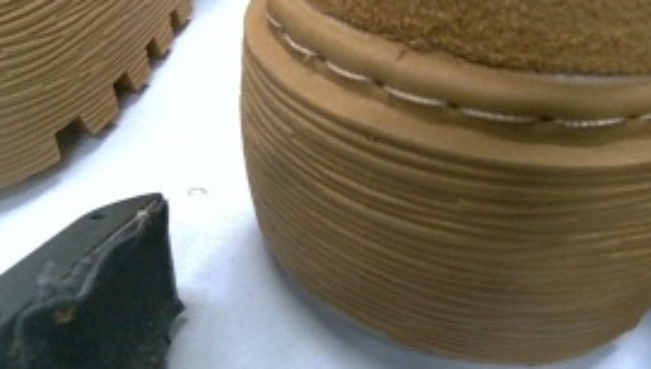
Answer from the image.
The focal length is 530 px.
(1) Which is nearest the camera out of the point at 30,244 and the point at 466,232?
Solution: the point at 466,232
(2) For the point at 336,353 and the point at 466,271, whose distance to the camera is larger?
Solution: the point at 336,353
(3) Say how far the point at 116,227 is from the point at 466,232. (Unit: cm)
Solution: 4.8 cm
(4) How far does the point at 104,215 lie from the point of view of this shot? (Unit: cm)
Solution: 8.0 cm
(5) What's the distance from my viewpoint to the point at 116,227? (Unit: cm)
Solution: 7.6 cm
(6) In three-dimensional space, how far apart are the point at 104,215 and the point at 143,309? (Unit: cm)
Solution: 1.5 cm
